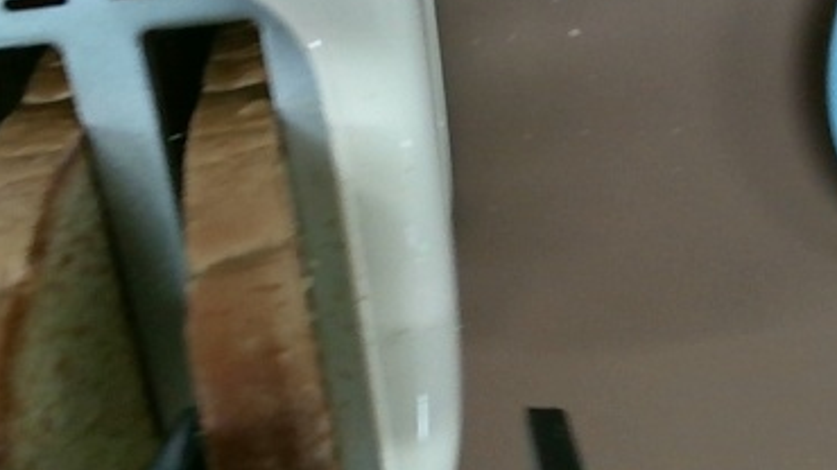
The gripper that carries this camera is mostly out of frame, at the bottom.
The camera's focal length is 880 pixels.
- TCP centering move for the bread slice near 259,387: left by 1.5 cm, then up by 2.6 cm
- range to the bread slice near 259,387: 12.8 cm
